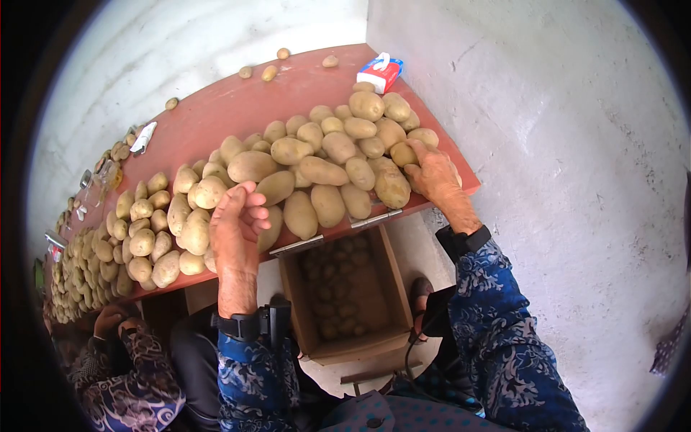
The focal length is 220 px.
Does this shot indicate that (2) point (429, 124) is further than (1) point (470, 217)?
Yes

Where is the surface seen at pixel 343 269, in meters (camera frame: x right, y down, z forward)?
(-0.074, 0.157, 0.740)

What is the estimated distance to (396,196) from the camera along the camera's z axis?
0.385 m

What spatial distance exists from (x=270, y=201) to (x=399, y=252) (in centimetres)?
58.4

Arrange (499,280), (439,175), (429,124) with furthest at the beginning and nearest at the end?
(429,124)
(439,175)
(499,280)

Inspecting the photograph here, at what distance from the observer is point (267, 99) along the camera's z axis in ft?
1.704

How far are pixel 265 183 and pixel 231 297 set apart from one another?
0.624 feet

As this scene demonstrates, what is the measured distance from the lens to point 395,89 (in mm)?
564

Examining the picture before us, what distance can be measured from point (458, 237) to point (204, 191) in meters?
0.410

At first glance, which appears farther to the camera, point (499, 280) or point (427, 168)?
point (427, 168)

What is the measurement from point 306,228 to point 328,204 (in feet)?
0.180

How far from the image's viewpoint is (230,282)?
0.659 ft

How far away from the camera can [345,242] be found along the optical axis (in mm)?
741

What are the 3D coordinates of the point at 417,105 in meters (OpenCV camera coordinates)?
(0.145, -0.328, 0.545)

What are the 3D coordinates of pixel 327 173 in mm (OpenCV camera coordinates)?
(-62, -80, 350)

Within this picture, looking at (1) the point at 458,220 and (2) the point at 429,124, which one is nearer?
(1) the point at 458,220

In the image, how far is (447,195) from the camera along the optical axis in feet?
1.002

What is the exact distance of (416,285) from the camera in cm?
74.4

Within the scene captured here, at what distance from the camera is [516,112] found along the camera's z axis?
0.298 m

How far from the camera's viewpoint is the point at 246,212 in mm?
268

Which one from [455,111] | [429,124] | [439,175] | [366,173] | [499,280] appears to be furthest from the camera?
[429,124]

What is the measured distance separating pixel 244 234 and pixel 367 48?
2.749 feet

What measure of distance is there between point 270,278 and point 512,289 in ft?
2.311
